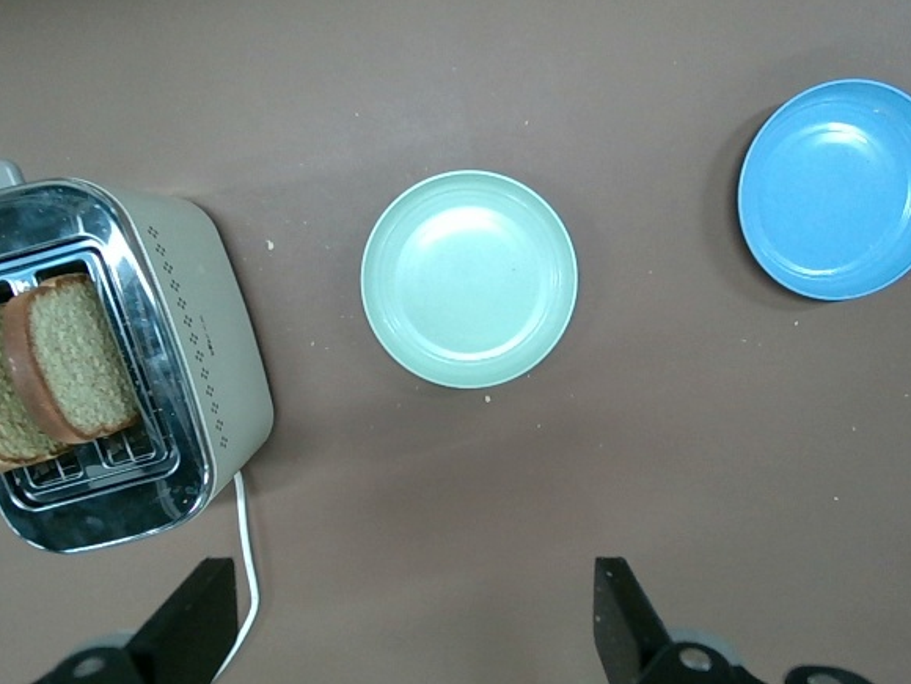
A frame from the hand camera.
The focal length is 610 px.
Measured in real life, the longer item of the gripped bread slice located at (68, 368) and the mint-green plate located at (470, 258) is the mint-green plate.
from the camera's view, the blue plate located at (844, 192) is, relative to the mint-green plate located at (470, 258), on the right.
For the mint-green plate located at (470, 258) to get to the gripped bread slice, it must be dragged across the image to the left.
